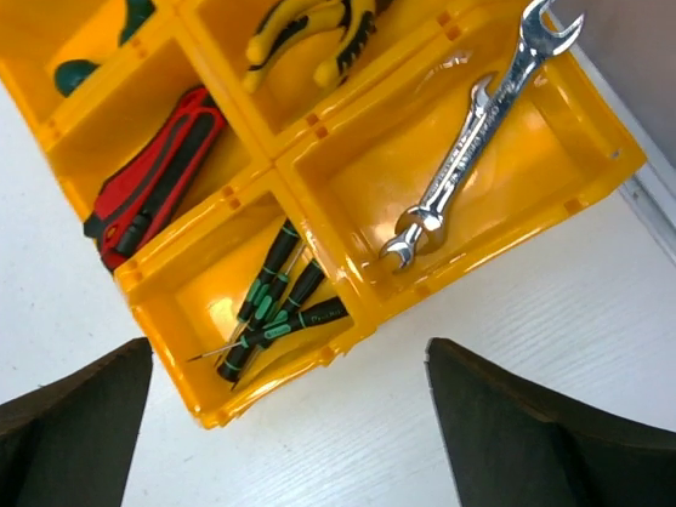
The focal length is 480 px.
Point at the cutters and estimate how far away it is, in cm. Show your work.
Pixel: (154, 176)
Endpoints: (134, 158), (181, 200)
Size in pixels = sqrt((181 - 134)^2 + (200 - 158)^2) = 63 px
Real size: about 5.0 cm
Distance = focal length * real size / size in pixels = 480 * 5.0 / 63 = 38.1 cm
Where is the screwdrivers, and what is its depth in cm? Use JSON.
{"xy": [270, 303], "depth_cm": 37.1}
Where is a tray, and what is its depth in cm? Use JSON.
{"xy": [530, 164], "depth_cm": 31.5}
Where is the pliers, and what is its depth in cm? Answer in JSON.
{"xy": [307, 24], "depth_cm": 29.2}
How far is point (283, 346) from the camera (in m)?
0.379
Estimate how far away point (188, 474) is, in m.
0.428
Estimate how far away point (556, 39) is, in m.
0.263
